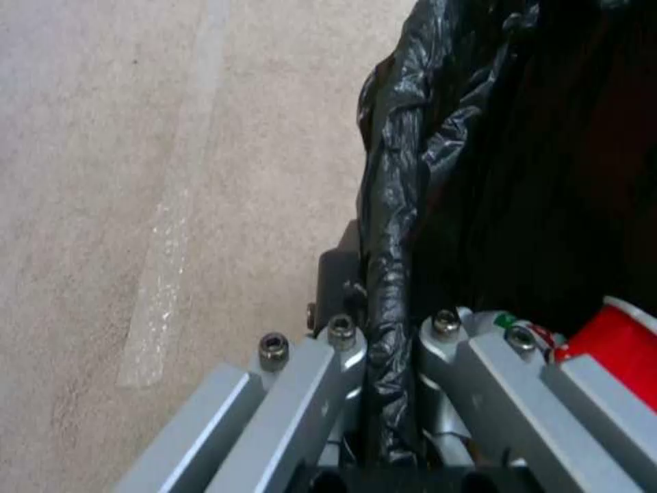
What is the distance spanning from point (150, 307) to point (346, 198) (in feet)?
0.78

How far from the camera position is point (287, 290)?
1.186 ft

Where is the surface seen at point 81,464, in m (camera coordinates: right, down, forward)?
(-0.233, 0.154, 0.313)

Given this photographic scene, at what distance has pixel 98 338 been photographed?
0.35 meters

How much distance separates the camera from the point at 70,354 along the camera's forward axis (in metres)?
0.35

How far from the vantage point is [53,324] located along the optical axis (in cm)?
35.8

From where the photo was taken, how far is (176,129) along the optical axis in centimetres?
43.8

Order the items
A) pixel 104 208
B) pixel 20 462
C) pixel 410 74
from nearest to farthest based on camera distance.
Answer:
pixel 410 74 → pixel 20 462 → pixel 104 208

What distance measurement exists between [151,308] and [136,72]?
277 mm

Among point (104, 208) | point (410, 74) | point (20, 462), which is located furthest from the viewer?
point (104, 208)

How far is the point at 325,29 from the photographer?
488mm

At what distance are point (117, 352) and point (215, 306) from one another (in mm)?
106

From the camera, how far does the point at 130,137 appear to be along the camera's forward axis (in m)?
0.44

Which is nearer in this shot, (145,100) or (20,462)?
(20,462)

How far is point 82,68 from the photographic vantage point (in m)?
0.48

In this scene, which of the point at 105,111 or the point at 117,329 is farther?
the point at 105,111

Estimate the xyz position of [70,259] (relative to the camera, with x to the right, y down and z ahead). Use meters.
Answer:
(-0.296, 0.009, 0.383)

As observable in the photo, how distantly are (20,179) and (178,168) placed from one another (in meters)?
0.21

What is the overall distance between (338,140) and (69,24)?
0.45m

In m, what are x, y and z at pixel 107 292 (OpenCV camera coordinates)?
(-0.243, 0.036, 0.368)

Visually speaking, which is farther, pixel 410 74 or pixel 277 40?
pixel 277 40

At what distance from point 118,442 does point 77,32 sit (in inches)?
18.47

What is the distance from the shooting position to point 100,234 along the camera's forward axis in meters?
0.39
